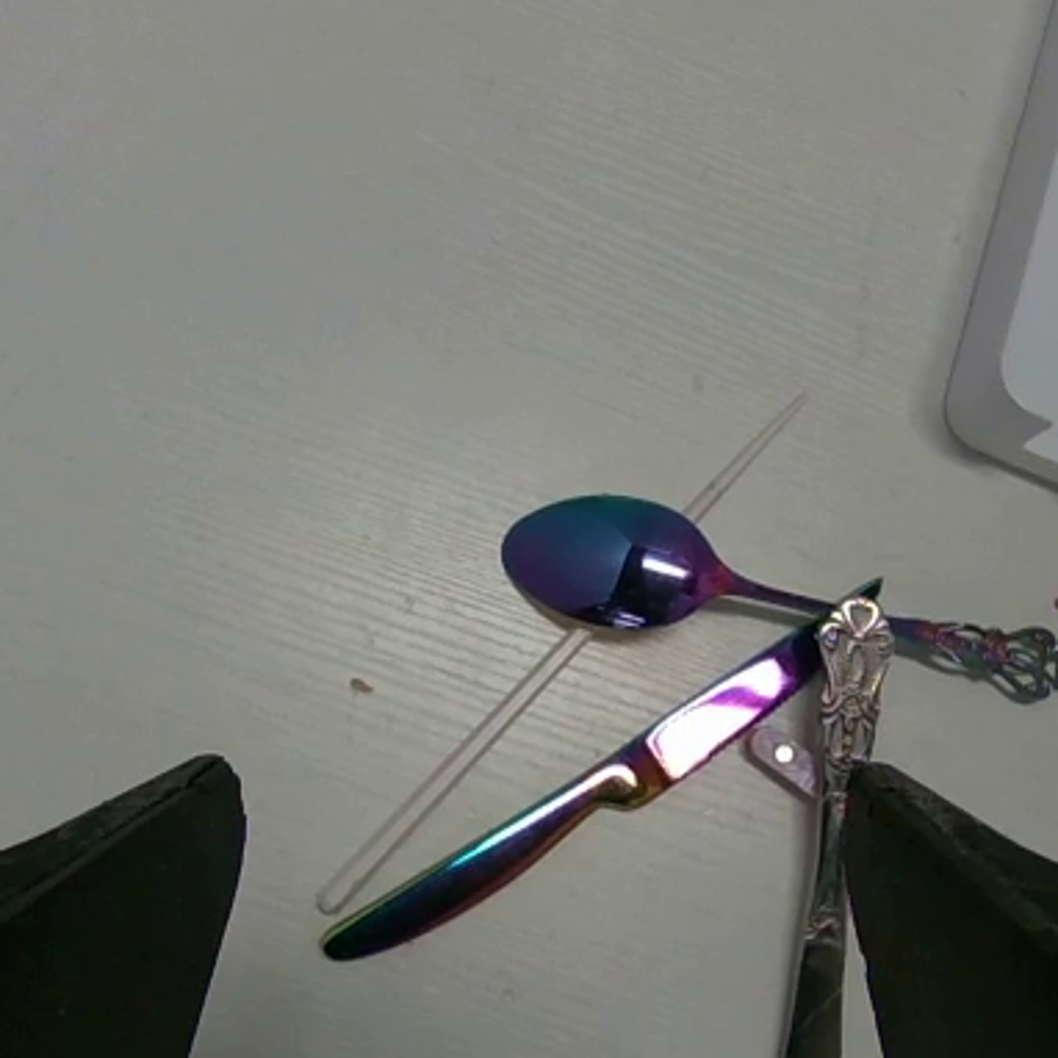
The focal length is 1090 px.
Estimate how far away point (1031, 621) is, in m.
0.385
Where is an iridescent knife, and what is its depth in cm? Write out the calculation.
Pixel: (657, 760)
Edge pixels: (343, 960), (818, 654)
Size in the image = sqrt((818 - 343)^2 + (960 - 654)^2) = 565 px
True size ≈ 18.1 cm
Distance from the camera = focal length * true size / size in the image = 1090 * 18.1 / 565 = 34.9 cm
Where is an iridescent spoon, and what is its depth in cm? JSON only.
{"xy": [607, 560], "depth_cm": 34.4}
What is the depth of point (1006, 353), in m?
0.363
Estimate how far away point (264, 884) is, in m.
0.323
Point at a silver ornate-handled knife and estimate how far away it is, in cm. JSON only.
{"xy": [854, 638], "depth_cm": 35.7}
